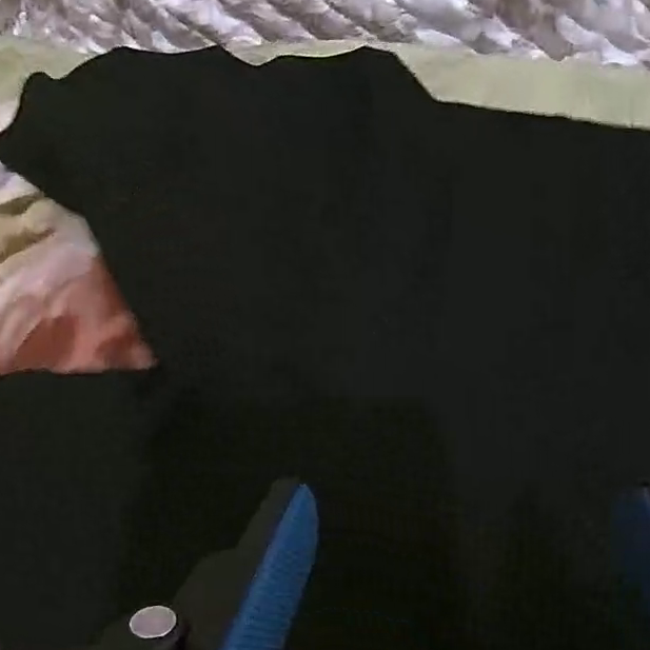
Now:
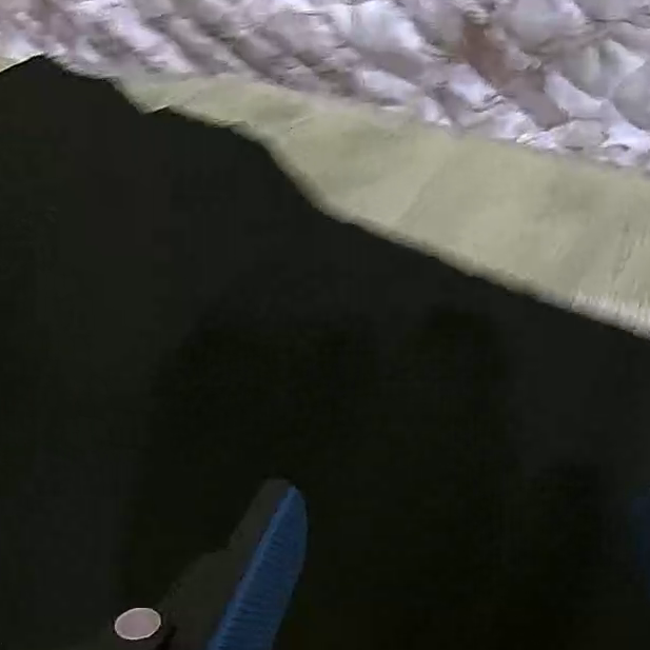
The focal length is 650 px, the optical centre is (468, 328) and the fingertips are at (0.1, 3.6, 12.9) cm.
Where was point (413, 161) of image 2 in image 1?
[476, 75]
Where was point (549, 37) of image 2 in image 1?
out of view
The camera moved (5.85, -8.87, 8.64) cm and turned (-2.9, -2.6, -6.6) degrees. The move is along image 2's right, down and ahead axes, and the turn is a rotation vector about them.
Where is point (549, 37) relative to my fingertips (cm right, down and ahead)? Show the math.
In image 1: out of view, so can't triangulate
Depth by eye ≈ 23.7 cm
Right of the camera ≈ 3.2 cm
Down from the camera ≈ -11.5 cm
Offset = (right, down, depth) - fingertips = (3.2, -11.5, 23.7) - (0.1, 3.6, 12.9) = (3.1, -15.1, 10.8) cm
Between the fingers? no
